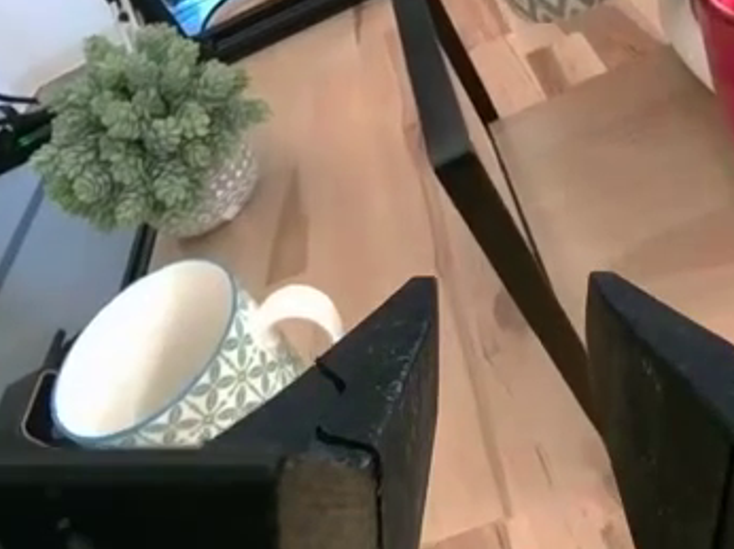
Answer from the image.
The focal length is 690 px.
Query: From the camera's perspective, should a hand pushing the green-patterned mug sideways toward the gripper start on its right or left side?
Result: left
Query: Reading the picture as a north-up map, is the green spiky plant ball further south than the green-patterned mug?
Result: no
